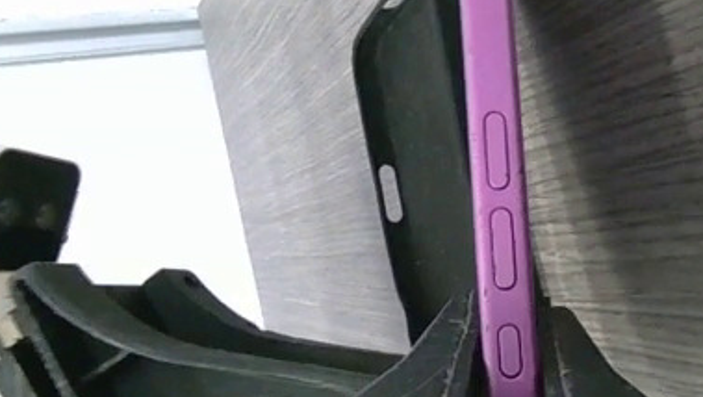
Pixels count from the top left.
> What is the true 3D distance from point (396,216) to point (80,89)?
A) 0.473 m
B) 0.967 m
A)
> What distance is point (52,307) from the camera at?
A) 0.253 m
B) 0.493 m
A)
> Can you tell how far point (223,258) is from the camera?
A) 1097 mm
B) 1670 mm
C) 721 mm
C)
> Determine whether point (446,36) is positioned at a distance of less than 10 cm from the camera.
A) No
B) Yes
A)
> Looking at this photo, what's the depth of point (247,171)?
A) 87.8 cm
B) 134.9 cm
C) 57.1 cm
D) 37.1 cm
C)
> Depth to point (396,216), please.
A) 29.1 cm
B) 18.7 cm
A)
